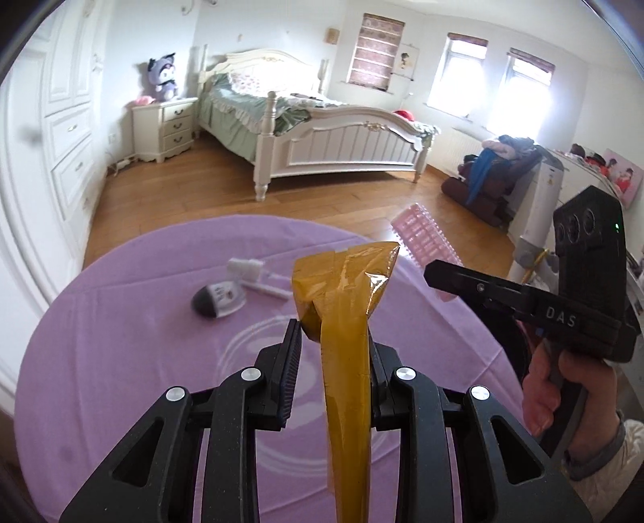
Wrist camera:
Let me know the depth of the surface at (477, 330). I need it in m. 0.26
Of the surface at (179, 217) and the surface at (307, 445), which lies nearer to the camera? surface at (307, 445)
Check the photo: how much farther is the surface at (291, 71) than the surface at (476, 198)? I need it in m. 0.51
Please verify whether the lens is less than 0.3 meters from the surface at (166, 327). yes
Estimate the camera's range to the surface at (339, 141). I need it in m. 1.63
